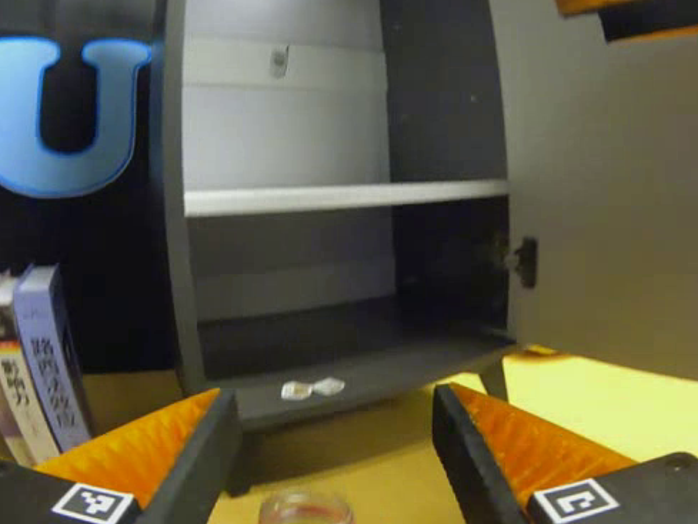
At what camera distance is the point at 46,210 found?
611 millimetres

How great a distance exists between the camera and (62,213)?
0.626 metres

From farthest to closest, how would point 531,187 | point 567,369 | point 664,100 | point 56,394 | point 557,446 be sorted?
point 567,369
point 531,187
point 56,394
point 664,100
point 557,446

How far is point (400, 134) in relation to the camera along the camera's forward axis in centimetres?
67.1

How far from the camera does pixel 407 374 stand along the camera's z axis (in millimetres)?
442

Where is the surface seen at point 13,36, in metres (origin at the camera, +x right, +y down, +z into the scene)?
(-0.566, -0.393, 0.517)

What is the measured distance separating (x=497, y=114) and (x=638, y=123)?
19.0 centimetres

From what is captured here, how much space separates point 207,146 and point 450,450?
561 mm

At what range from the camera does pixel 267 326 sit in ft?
1.984

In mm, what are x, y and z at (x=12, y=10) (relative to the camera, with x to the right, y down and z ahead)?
(-581, -450, 503)

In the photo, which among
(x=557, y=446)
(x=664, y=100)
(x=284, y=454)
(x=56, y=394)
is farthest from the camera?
(x=284, y=454)

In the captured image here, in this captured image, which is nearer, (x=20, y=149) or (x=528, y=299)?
(x=528, y=299)

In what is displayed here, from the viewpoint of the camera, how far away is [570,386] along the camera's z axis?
0.599 metres

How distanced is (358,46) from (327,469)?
679 mm

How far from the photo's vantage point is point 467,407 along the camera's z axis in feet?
0.455

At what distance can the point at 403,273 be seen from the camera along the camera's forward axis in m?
0.707

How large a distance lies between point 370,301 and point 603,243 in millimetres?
383

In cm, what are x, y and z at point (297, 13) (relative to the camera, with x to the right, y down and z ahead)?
(-7.7, -42.4, 59.3)

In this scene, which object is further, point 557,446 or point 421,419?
point 421,419

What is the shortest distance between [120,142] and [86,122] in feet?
0.234

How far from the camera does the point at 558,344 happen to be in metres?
0.446

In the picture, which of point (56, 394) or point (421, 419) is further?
point (421, 419)

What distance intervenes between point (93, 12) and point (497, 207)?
744mm
